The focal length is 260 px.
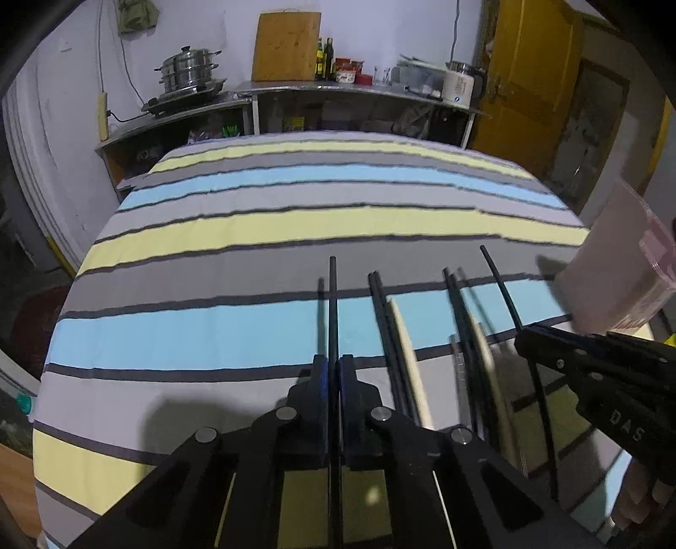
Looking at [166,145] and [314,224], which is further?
[166,145]

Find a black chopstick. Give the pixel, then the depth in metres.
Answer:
(333, 308), 0.154 metres

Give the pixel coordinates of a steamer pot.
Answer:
(188, 74)

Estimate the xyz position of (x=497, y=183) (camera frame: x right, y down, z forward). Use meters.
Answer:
(0.268, -0.182, 0.335)

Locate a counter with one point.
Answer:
(347,91)

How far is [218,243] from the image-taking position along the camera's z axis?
19.8 centimetres

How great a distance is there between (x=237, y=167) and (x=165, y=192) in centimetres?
9.9

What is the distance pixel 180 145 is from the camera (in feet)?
2.91

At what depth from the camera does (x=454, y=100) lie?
0.85 meters

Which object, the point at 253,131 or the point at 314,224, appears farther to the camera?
the point at 253,131

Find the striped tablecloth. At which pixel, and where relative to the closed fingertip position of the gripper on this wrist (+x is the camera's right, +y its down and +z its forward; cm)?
(262, 228), offset (-6.2, -9.2, 8.1)

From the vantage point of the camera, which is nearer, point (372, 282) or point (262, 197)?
point (372, 282)

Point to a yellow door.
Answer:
(532, 80)

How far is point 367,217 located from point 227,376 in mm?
177

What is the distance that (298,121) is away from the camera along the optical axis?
3.697 feet

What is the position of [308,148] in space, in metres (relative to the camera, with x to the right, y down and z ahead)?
(-0.038, -0.216, 0.337)

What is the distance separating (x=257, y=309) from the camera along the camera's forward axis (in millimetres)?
162

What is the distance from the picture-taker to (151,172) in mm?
296

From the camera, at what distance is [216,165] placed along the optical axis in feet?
0.97

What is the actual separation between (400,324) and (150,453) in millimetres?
174

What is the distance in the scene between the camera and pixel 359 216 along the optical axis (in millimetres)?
230

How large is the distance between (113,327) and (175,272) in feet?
0.22
